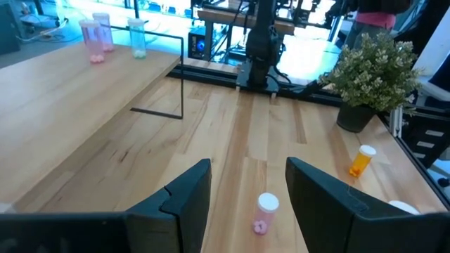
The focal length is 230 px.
Prompt: If the small pink bottle seen at (268, 200) slides left in the image, does the sideways gap between it and the orange bottle seen at (366, 153) get smaller?
Response: no

Prompt: If something were placed exactly halfway between the small pink bottle seen at (268, 200) and the orange bottle seen at (366, 153), would it appear to the left of the small pink bottle seen at (268, 200)?
Response: no

Prompt: To drag a selection box from the center of the orange bottle seen at (366, 153) to the center of the small pink bottle seen at (268, 200) in top-origin pixel coordinates, would the y displacement be negative or positive?
Response: positive

